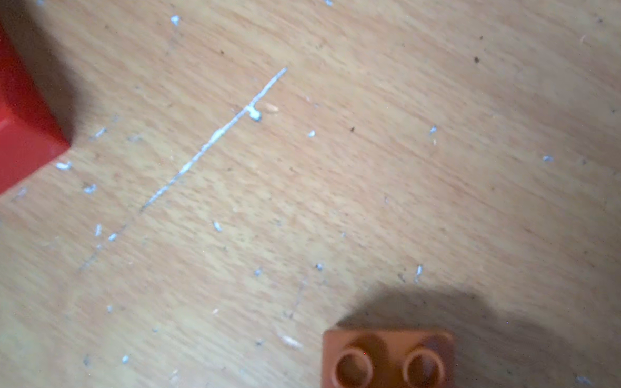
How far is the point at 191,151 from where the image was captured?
0.123 m

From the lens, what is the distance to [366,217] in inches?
4.21

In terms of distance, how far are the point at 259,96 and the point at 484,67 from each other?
75mm

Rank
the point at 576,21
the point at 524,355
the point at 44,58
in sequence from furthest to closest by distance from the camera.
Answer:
the point at 44,58
the point at 576,21
the point at 524,355

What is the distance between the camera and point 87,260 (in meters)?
0.119

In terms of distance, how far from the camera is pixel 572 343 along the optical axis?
3.40 inches

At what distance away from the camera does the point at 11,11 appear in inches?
5.77

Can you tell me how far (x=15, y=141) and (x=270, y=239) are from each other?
75 millimetres

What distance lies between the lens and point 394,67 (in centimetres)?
11.8

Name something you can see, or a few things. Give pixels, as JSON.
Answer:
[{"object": "orange-brown brick", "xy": [387, 369]}]

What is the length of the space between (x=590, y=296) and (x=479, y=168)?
4.8cm

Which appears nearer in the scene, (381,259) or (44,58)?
(381,259)

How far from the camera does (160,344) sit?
0.109 meters

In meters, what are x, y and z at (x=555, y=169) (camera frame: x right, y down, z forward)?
(0.077, -0.008, 0.100)

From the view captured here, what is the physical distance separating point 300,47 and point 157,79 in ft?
0.158

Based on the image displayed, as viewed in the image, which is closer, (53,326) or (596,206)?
(596,206)

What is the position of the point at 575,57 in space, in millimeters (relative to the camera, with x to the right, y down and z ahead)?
(89, -43, 108)

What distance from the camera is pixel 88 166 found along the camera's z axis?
12.7 cm
